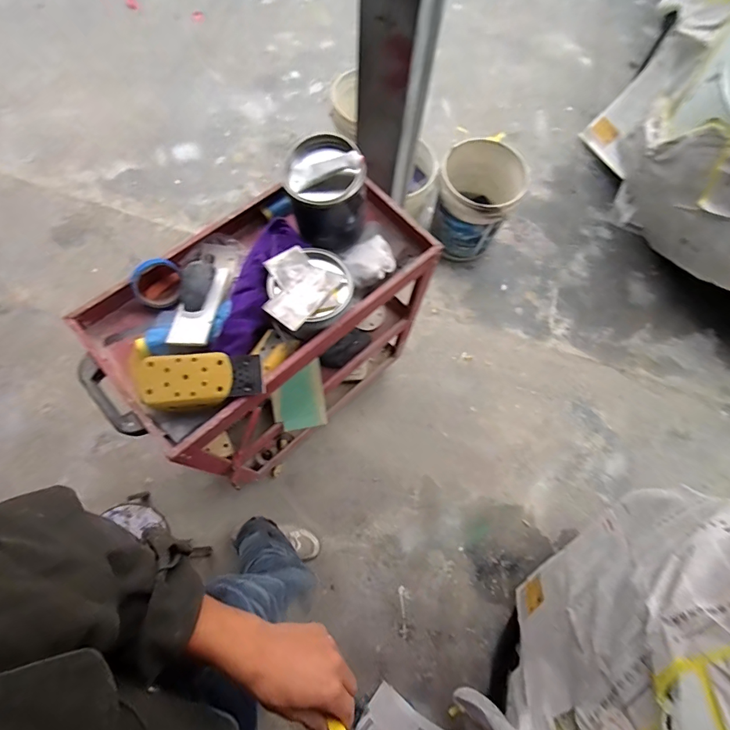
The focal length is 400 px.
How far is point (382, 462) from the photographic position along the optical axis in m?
1.415

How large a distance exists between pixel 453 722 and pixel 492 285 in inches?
57.78

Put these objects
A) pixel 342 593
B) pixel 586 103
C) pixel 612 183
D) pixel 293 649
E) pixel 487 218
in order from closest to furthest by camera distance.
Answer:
pixel 293 649 < pixel 342 593 < pixel 487 218 < pixel 612 183 < pixel 586 103

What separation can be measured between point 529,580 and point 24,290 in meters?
2.053

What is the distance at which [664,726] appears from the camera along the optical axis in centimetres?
61.3

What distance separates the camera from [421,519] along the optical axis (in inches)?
52.70

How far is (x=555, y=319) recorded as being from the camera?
1.612 m

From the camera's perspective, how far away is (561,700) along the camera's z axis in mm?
827

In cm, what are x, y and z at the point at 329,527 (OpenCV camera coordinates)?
(-11.7, 54.1, 134.5)

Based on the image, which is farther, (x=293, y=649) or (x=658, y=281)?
(x=658, y=281)

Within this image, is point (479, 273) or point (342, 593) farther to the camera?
point (479, 273)

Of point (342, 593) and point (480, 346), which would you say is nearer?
point (342, 593)

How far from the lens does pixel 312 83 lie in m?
2.082

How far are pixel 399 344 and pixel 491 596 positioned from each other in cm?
83.9

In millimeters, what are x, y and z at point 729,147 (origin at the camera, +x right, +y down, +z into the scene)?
(1086, -647, 1204)

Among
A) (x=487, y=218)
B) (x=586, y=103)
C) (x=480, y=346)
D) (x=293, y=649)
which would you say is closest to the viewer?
(x=293, y=649)

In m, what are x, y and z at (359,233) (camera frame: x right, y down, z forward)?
(-0.012, -0.292, 0.899)

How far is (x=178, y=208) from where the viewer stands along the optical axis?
1810 millimetres

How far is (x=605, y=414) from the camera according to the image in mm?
1477

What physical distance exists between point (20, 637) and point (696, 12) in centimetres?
207.4

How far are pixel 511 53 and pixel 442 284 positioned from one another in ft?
4.232

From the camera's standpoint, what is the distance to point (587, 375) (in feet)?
4.876

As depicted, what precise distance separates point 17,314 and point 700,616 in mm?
2175
